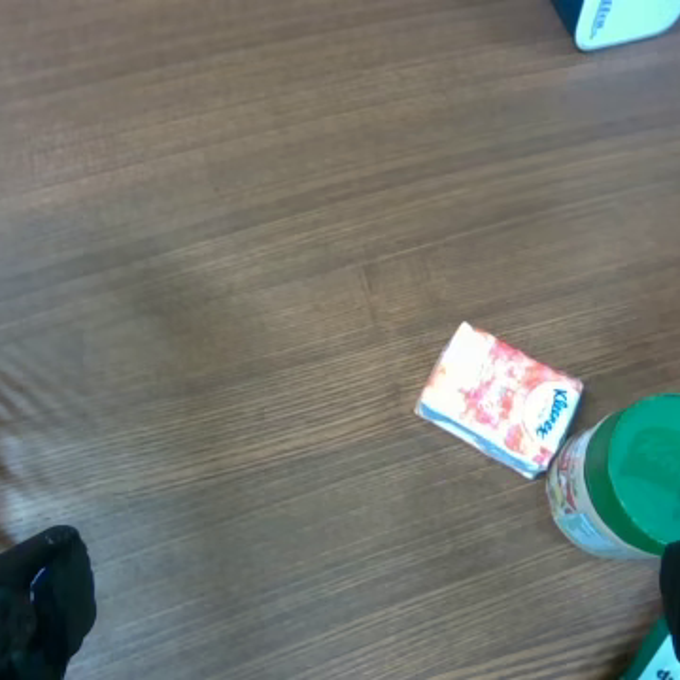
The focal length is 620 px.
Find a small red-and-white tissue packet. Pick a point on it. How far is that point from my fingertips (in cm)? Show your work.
Where the fingertips would meet: pixel (381, 558), depth ≈ 9.5 cm
Small red-and-white tissue packet: pixel (495, 397), depth ≈ 31.6 cm
Ahead = object depth − fingertip depth = 31.6 − 9.5 = 22.1 cm
Right of the fingertips ≈ 5.7 cm
Down from the fingertips ≈ -0.5 cm
Total distance = √(ahead² + right² + down²) = √(22.1² + 5.7² + (-0.5)²) = 22.8 cm
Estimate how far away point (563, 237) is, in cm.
38.3
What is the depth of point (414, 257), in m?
0.372
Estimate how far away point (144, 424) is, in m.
0.327
